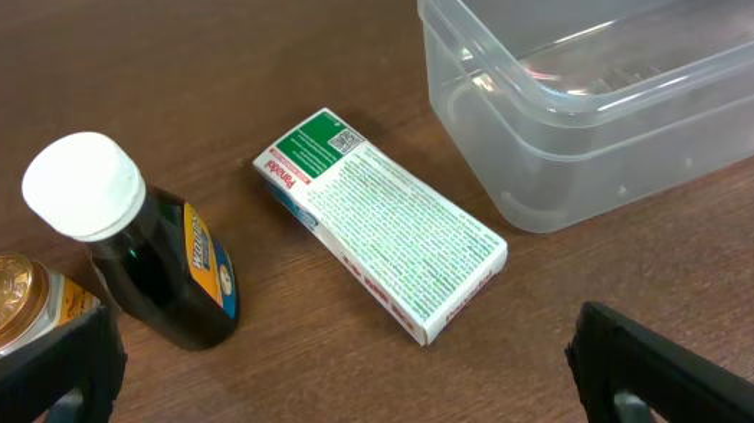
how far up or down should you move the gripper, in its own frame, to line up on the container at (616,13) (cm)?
up: 2.8 centimetres
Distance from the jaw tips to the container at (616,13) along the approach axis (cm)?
roughly 24.8 centimetres
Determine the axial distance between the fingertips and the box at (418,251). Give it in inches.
roughly 3.6 inches
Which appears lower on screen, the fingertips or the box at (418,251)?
the fingertips
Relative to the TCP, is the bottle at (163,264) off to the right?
no
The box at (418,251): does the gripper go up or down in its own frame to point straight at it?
down
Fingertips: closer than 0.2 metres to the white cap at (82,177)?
yes
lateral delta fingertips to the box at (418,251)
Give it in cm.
right: 2.8 centimetres
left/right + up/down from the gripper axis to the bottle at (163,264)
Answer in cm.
left: 6.6 centimetres, then down: 3.1 centimetres
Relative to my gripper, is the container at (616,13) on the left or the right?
right
